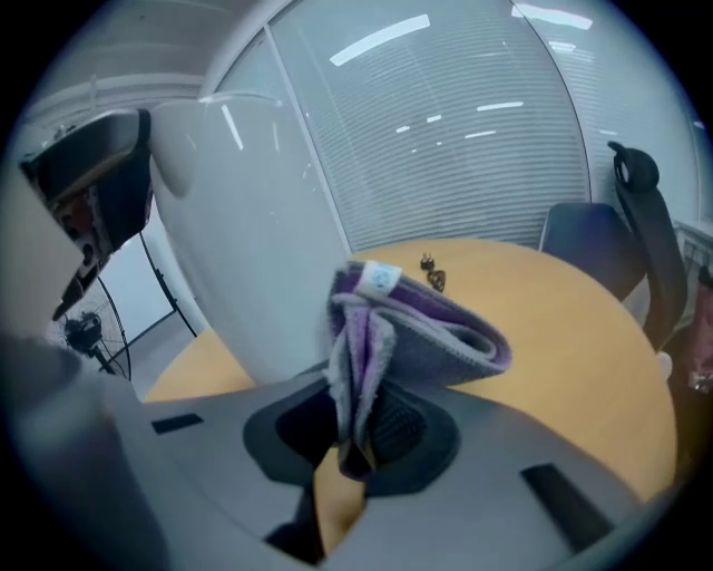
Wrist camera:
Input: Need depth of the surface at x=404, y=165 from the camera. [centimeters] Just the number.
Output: 54.8
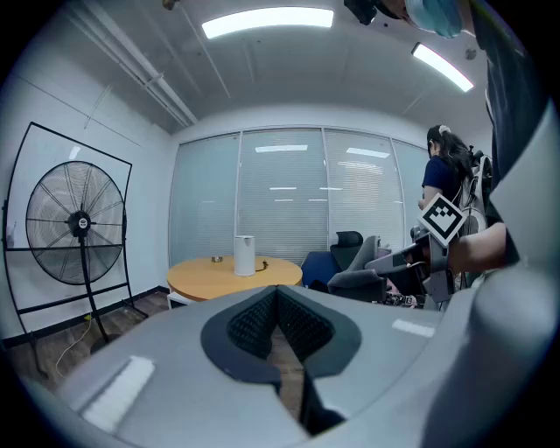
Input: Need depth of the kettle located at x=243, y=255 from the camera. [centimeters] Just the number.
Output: 79.7
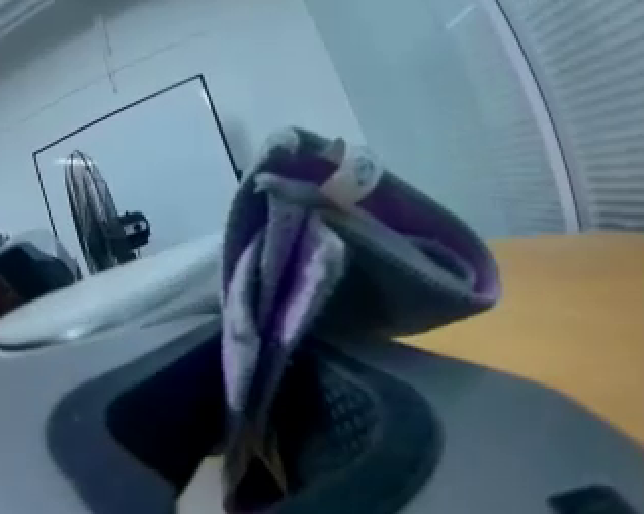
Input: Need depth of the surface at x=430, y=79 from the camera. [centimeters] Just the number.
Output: 77.2
